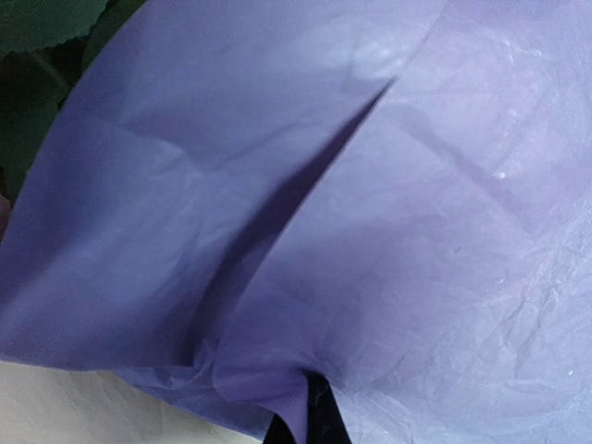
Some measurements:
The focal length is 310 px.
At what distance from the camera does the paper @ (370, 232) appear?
86 millimeters
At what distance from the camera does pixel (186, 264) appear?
84 millimeters
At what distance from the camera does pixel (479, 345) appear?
98 millimeters
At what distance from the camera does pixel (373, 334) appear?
90 millimeters
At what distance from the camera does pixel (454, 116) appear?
84 millimeters
